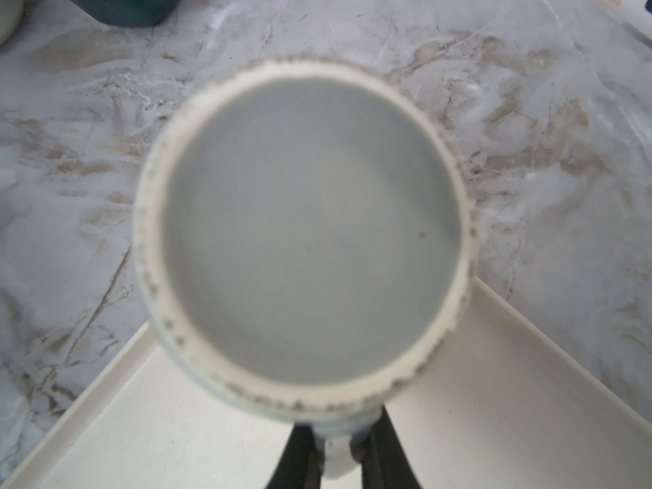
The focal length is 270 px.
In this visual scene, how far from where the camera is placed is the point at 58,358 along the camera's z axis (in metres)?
0.151

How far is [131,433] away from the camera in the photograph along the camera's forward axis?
14.1cm

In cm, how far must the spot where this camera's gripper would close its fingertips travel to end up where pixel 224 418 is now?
7.7

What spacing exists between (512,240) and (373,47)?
0.140m

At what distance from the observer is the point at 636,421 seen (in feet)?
0.402

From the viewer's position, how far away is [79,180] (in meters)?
0.168

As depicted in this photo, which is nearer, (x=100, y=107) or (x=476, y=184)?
(x=476, y=184)

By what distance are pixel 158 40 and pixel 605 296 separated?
0.988 feet

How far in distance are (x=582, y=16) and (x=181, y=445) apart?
336 millimetres

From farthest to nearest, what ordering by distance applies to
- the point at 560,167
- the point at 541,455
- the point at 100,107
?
the point at 100,107
the point at 560,167
the point at 541,455

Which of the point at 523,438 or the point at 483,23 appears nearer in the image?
the point at 523,438

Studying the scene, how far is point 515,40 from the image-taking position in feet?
0.553

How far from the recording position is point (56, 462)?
0.142 metres

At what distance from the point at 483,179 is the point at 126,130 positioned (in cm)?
21.4

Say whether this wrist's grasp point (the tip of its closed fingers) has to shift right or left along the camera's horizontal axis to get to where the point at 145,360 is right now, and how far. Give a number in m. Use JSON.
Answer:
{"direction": "left", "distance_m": 0.099}

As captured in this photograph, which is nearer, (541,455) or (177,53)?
(541,455)

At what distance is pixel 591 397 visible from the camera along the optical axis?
0.424ft

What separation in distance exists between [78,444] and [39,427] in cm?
2.4

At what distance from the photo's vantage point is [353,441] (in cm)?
6.7

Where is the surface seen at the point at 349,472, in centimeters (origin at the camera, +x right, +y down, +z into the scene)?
(0.5, 4.7, 6.0)

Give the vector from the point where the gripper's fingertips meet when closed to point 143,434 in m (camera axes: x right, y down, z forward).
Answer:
(-0.095, 0.037, 0.045)

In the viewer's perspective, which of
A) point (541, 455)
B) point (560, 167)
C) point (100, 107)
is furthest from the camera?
point (100, 107)

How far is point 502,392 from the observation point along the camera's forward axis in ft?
0.437

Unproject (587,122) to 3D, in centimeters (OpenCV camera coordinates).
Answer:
(16.1, -6.9, 15.7)

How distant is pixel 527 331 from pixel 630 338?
59 millimetres

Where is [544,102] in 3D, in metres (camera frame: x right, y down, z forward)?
(0.135, -0.082, 0.161)

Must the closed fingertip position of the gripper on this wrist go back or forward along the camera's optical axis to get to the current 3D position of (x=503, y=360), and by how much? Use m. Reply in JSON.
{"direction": "forward", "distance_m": 0.040}
